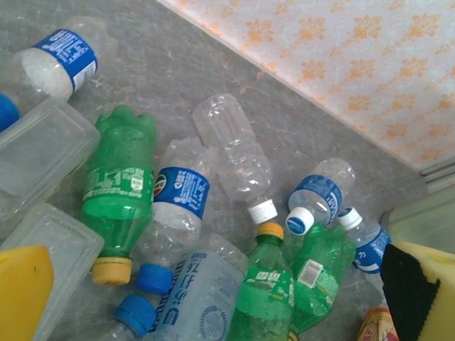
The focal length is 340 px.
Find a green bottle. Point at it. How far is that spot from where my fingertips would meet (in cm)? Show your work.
Where the fingertips would meet: pixel (214, 260), depth ≈ 9.4 cm
Green bottle: pixel (117, 199), depth ≈ 27.7 cm
Ahead = object depth − fingertip depth = 27.7 − 9.4 = 18.3 cm
Right of the fingertips ≈ -7.7 cm
Down from the fingertips ≈ 1.7 cm
Straight-line distance = √(ahead² + right² + down²) = √(18.3² + (-7.7)² + 1.7²) = 19.9 cm
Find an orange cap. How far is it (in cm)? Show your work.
Location: (110, 270)
Opposite edges: (112, 257), (112, 284)
Size in pixels = 284 − 257 = 27 px
True size ≈ 2.1 cm
Depth = focal length × true size ÷ size in pixels = 340 × 2.1 ÷ 27 = 26.4 cm
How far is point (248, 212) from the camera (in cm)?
43.5
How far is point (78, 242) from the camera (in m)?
0.233
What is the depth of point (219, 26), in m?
0.612
